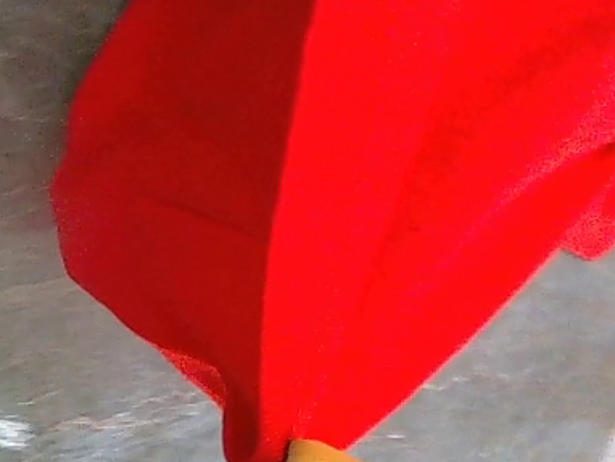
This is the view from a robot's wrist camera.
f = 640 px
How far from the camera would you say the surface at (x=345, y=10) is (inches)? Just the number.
6.3

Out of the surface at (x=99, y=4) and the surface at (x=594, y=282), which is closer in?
surface at (x=99, y=4)

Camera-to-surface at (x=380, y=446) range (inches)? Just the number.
11.4

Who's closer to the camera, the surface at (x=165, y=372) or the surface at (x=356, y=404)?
surface at (x=165, y=372)

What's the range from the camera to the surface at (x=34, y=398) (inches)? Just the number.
5.7

